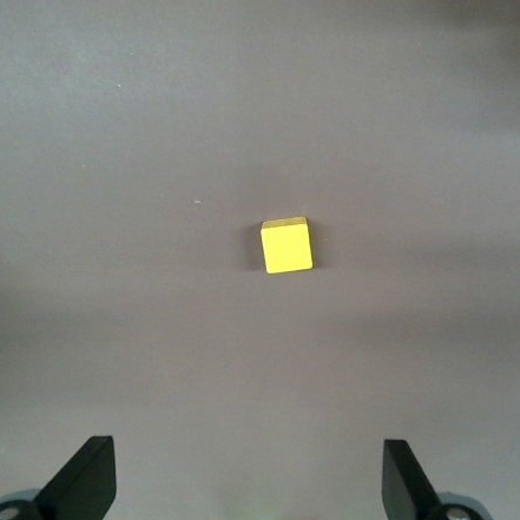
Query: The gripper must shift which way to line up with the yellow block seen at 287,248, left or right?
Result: Right, as far as I can tell.
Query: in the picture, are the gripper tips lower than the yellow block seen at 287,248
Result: Yes.
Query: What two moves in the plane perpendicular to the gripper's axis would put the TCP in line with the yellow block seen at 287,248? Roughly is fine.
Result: Move 2 cm to the right and 6 cm up.
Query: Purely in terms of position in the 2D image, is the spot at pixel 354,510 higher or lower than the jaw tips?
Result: In the 2D image, the spot at pixel 354,510 appears lower than the jaw tips.
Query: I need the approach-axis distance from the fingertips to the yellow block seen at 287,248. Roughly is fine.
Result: 33 cm in the pointing direction.
